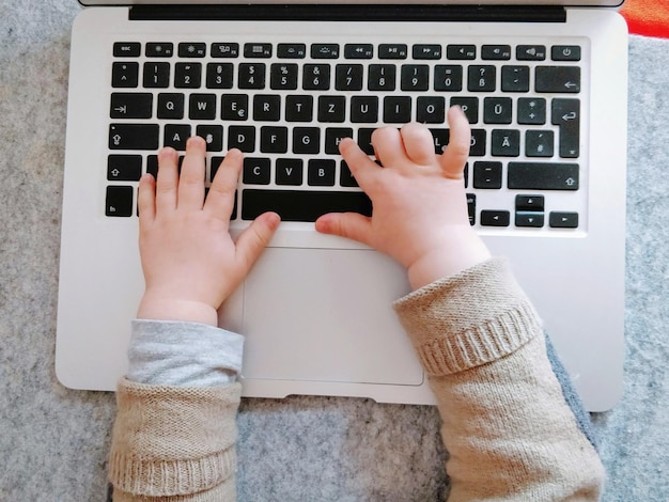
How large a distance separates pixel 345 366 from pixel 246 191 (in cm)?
17

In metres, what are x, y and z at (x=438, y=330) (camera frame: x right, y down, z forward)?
(0.08, 0.06, 0.46)

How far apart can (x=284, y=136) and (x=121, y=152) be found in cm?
14

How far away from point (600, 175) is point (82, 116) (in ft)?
1.42

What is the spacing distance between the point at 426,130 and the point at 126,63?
0.26 m

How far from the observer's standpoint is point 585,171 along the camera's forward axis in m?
0.49

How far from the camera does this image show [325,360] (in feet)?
1.65

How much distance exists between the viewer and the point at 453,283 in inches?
18.2

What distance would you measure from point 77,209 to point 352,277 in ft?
0.79

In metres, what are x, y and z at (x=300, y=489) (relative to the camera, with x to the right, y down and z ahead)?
(-0.03, 0.21, 0.53)

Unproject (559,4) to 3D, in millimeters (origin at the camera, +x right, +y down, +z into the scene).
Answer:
(186, -203, 501)

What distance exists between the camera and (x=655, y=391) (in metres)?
0.53

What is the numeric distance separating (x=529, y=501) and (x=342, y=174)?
0.95ft

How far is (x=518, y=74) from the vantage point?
50 centimetres

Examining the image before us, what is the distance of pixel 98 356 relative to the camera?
0.52 m

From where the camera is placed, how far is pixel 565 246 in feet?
1.60

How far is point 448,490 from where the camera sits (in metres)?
0.53

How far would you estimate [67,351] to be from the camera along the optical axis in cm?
52
